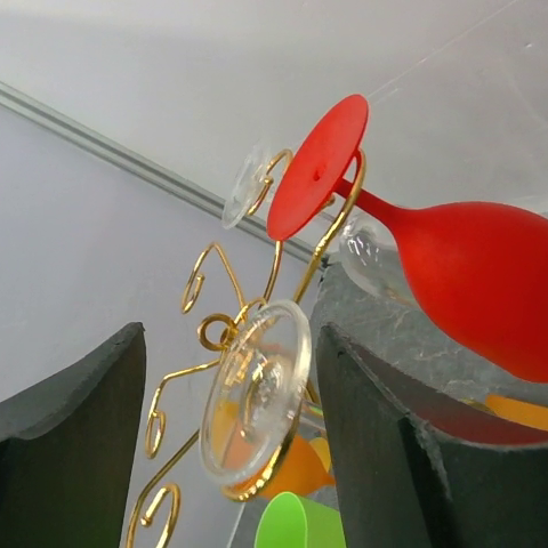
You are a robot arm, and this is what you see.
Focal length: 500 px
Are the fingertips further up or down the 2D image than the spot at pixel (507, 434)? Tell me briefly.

In the 2D image, the fingertips appear further up.

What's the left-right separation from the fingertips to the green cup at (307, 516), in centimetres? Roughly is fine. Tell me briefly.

For the green cup at (307, 516): 6 cm to the right.

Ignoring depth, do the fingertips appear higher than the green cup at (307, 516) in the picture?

Yes.

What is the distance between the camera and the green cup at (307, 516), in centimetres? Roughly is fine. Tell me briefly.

Its depth is about 42 cm.

